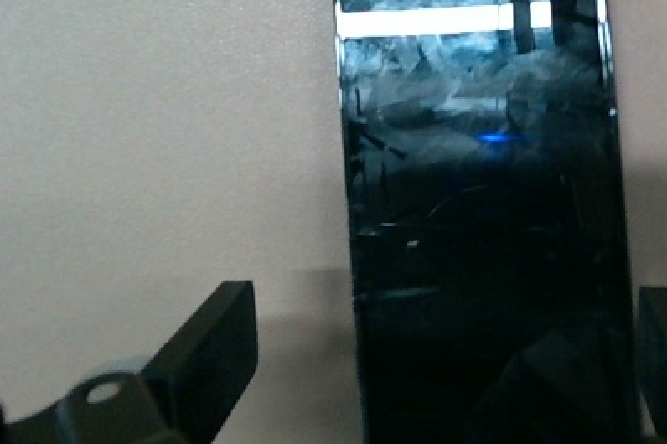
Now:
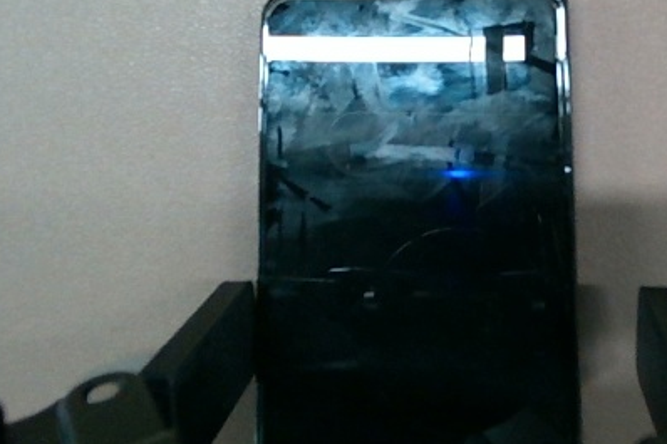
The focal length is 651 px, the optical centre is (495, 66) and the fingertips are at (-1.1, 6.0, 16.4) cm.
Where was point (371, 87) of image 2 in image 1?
[434, 49]
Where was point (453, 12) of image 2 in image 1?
out of view
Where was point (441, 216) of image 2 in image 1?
[503, 158]
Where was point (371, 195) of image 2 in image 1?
[440, 143]
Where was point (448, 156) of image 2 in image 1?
[506, 106]
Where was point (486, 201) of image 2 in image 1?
[542, 143]
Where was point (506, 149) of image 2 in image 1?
[557, 97]
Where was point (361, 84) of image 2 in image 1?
[425, 47]
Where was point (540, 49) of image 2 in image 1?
[582, 6]
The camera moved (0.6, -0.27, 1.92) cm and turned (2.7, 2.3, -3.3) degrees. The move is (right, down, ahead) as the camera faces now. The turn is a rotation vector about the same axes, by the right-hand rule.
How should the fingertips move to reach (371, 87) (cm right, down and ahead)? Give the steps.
Match in image 1: (434, 49)
Lens distortion: small
With the camera's turn undone = (434, 49) rotated by (-2.7, -2.3, 3.3) degrees = (408, 75)
Shift in x = 408 - 371 = 37 px
Pixels from centre = 408 - 495 = -87 px
Depth = (focal length * move right - pixels from centre * move ahead) / shift = (651 * 0.6 - (-87) * 1.92) / 37 = (390.6 - (-167.04)) / 37 = 557.64 / 37 = 15.1 cm
Right of the camera = (x - centre x) * depth / focal length = (371 - 495) * 15.1 / 651 = -2.9 cm
Down from the camera = (y - centre y) * depth / focal length = (87 - 66) * 15.1 / 651 = 0.5 cm
Offset = (right, down, depth) - fingertips = (-2.9, 0.5, 15.1) - (-1.1, 6.0, 16.4) = (-1.8, -5.5, -1.3) cm
Between the fingers? no
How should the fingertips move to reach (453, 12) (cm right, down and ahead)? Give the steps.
Match in image 1: out of view, so can't triangulate
Depth by eye ≈ 15.5 cm
Right of the camera = (x - centre x) * depth / focal length = (453 - 495) * 15.5 / 651 = -1.0 cm
Down from the camera = (y - centre y) * depth / focal length = (12 - 66) * 15.5 / 651 = -1.3 cm
Offset = (right, down, depth) - fingertips = (-1.0, -1.3, 15.5) - (-1.1, 6.0, 16.4) = (0.1, -7.3, -0.9) cm
Between the fingers? no
